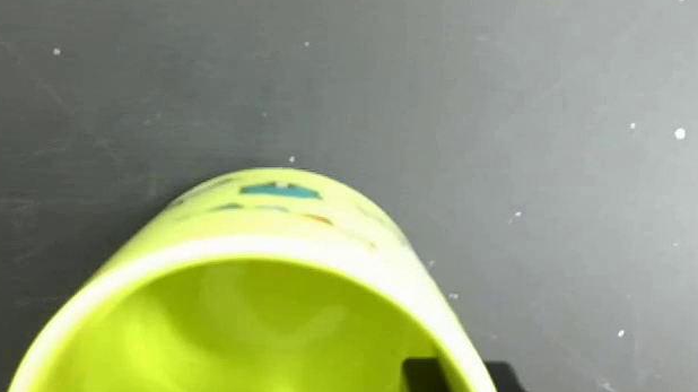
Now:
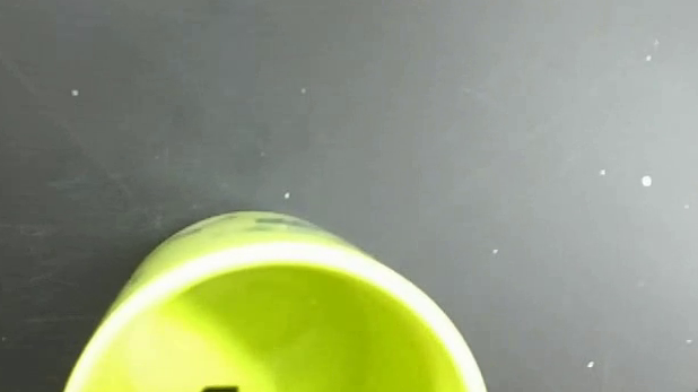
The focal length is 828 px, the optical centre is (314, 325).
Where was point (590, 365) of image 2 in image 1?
[620, 334]
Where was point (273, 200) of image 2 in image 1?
[277, 164]
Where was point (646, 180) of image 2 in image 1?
[680, 132]
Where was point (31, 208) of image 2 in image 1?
[14, 180]
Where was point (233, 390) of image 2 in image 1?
moved
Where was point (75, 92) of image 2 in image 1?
[57, 50]
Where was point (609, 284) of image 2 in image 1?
[639, 246]
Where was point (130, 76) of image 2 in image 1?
[117, 31]
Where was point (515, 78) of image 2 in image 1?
[537, 24]
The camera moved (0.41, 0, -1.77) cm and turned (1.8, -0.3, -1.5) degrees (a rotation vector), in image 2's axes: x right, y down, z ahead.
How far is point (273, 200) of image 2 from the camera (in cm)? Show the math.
Same point in image 1: (277, 164)
Lens distortion: small
Corrected for the turn = (277, 164) rotated by (-1.8, 0.3, 1.5) degrees = (285, 190)
Disparity in x = 285 - 273 = 12 px
Pixels from centre = 285 - 314 = -29 px
Depth = (focal length × move right - pixels from centre × move ahead) / disparity = (828 × 0.41 - (-29) × (-1.77)) / 12 = (339.48 - 51.33) / 12 = 288.15 / 12 = 24.0 cm
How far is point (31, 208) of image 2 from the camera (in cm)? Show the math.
Same point in image 1: (14, 180)
Lens distortion: small
Corrected for the turn = (14, 180) rotated by (-1.8, 0.3, 1.5) degrees = (24, 199)
Disparity in y = 199 - 208 = -9 px, too small to triangulate
Estimated depth ≈ 23.6 cm
